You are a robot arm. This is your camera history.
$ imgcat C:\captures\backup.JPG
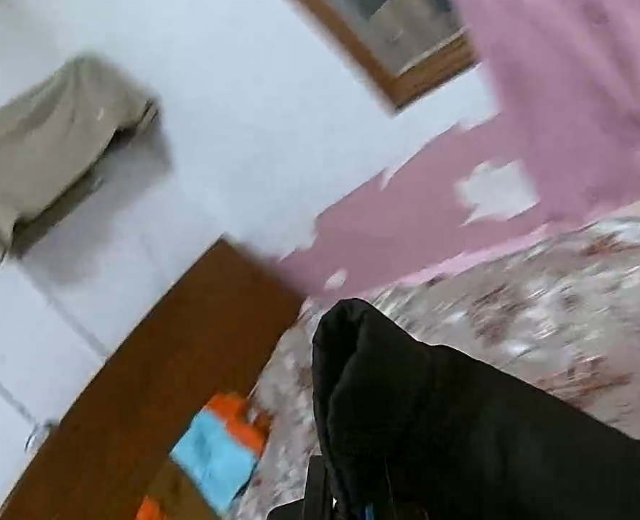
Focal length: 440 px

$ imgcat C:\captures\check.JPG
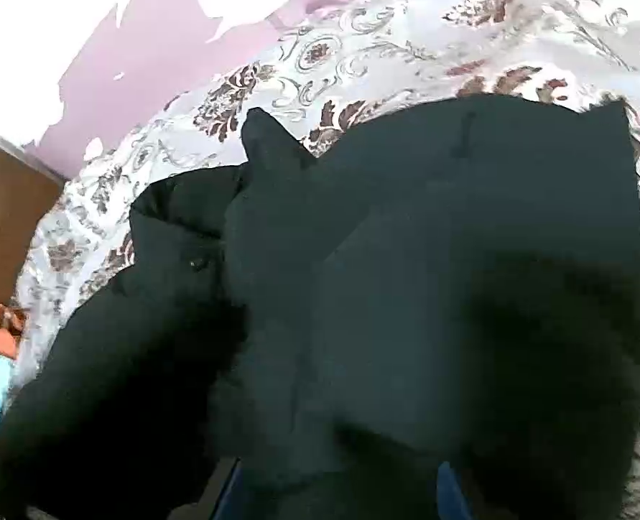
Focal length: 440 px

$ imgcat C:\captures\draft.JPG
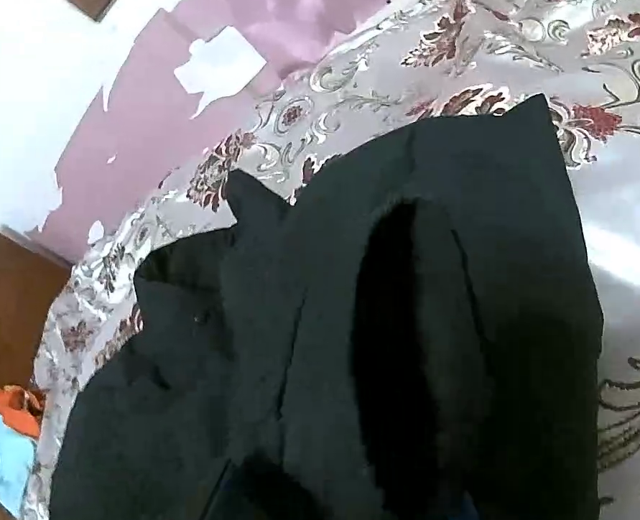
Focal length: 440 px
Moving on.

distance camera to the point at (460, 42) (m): 0.53
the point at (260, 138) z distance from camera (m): 0.75
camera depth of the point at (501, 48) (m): 0.45
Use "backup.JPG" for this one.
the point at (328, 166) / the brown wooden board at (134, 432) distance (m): 0.95
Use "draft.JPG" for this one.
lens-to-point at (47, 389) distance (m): 1.00
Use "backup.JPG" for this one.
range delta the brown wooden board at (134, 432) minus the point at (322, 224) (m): -0.30
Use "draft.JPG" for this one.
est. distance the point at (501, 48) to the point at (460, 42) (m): 0.09
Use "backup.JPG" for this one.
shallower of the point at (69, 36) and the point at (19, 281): point at (19, 281)
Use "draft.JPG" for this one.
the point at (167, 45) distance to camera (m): 0.97
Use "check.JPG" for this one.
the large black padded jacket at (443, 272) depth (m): 0.16
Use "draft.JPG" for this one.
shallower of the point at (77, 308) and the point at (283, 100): point at (283, 100)
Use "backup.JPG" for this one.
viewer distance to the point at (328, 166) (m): 1.29
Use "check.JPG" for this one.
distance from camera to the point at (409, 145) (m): 0.22
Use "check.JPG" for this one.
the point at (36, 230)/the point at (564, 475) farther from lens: point at (36, 230)
